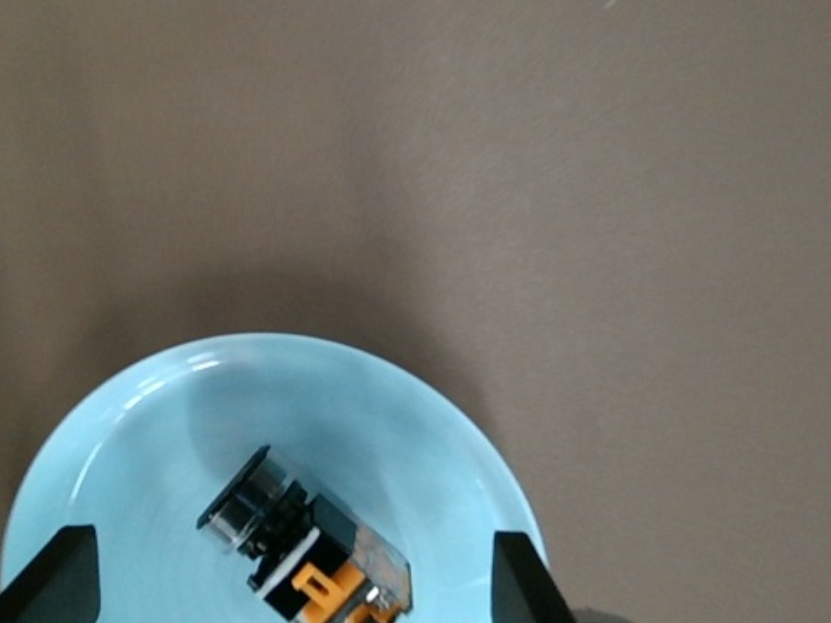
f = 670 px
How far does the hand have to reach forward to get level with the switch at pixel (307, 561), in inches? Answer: About 1.4 inches, forward only.
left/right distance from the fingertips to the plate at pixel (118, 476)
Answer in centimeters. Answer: Maybe 6.9 centimeters to the left.
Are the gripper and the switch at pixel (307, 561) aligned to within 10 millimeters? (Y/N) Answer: N
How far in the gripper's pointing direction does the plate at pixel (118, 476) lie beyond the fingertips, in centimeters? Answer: 7.2 centimeters more.
